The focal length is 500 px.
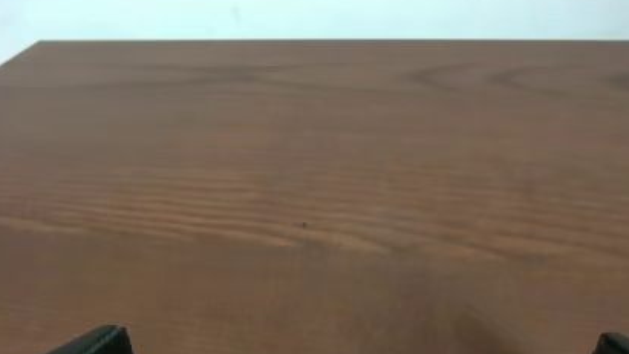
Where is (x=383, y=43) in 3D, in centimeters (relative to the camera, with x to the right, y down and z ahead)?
(8.3, -15.8, 58.8)

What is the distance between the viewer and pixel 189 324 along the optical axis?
298 mm

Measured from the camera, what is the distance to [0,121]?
0.53 m

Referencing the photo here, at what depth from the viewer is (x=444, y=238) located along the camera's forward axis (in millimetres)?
327

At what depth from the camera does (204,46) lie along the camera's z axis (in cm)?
63.8

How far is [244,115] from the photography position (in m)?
0.49

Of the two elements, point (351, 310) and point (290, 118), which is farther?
point (290, 118)

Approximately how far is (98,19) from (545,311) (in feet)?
2.15

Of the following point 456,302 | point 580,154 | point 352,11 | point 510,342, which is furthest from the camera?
point 352,11

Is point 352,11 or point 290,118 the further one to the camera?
point 352,11

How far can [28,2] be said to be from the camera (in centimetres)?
69.3

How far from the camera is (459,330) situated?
0.888 ft

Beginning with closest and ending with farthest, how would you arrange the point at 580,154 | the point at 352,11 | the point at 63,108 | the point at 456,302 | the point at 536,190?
the point at 456,302
the point at 536,190
the point at 580,154
the point at 63,108
the point at 352,11

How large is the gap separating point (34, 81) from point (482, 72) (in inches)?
20.04

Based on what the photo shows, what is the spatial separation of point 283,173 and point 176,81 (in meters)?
0.23

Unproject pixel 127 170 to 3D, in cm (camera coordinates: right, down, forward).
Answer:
(-15.7, -0.5, 43.5)

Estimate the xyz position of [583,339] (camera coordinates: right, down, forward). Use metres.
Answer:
(0.146, 0.088, 0.255)

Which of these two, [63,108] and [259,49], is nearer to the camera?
[63,108]

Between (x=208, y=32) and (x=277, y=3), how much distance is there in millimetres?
105

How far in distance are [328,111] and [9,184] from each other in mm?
280

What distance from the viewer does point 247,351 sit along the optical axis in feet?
0.91

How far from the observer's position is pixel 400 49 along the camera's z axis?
0.57m

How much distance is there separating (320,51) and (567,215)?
35.4 centimetres
